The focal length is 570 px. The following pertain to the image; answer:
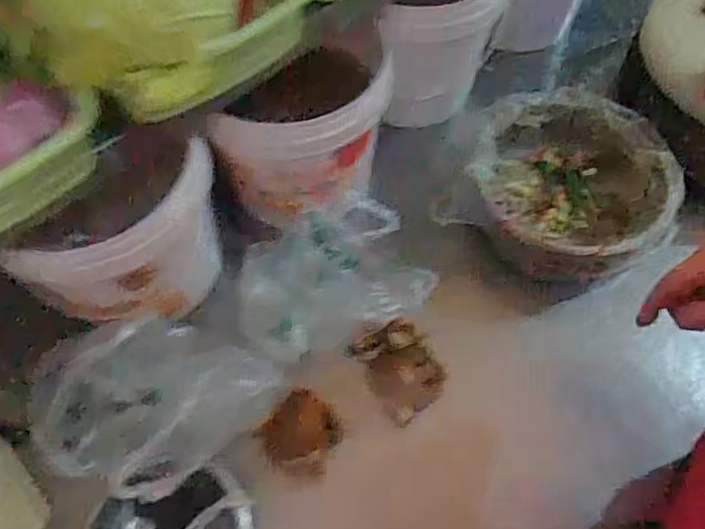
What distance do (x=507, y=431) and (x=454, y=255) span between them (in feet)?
0.731

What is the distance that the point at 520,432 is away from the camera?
63.5 centimetres

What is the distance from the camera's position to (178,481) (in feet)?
1.853

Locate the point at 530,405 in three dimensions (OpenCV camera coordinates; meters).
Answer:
(0.198, 0.157, 0.637)

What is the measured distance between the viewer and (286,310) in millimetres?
656

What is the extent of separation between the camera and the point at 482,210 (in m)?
0.774

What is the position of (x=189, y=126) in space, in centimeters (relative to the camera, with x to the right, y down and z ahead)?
(-17.0, -14.4, 59.4)

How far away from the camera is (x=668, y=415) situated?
0.608m

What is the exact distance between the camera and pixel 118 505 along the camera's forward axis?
54.3 cm

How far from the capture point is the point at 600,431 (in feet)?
2.038

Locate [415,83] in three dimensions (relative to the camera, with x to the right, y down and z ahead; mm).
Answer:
(86, -246, 774)

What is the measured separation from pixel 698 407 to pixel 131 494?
0.582m

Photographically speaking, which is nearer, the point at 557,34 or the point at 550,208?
the point at 550,208

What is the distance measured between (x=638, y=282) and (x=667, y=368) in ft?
0.420

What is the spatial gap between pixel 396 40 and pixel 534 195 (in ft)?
0.929

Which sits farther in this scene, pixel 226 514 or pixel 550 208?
pixel 550 208

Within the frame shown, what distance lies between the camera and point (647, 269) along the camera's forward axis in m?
0.714

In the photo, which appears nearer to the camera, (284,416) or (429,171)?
(284,416)

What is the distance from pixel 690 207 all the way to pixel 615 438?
32.3 cm

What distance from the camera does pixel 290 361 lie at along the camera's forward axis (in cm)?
64.6

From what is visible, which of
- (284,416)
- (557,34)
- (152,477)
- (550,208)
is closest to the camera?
(152,477)

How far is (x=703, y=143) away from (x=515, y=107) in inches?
9.40

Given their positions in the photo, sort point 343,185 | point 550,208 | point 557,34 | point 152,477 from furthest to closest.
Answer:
point 557,34, point 550,208, point 343,185, point 152,477
